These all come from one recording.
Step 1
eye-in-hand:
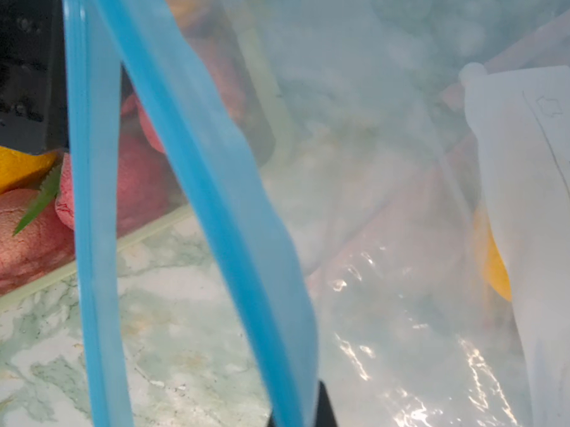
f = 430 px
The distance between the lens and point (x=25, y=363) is 310 mm.
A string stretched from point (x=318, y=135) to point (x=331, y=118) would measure 14 mm.
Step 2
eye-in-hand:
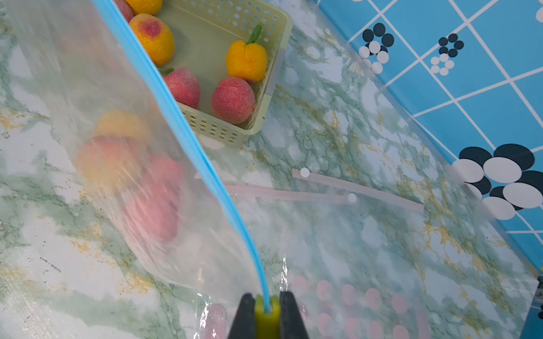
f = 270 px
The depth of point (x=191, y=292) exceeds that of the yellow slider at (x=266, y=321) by 272 mm.
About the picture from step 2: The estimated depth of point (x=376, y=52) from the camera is 555 mm.
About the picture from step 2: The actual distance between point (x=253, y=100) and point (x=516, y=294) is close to 628 mm.
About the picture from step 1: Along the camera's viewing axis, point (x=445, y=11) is 265 mm out.
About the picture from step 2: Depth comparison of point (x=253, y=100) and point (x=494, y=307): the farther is point (x=494, y=307).
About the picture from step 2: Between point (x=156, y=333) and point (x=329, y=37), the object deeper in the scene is point (x=329, y=37).
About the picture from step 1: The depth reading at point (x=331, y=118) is 277 mm.
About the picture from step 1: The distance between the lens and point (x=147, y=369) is 298 mm.
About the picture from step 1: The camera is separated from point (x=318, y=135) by 278 mm.
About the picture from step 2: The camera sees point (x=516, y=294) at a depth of 576 mm.
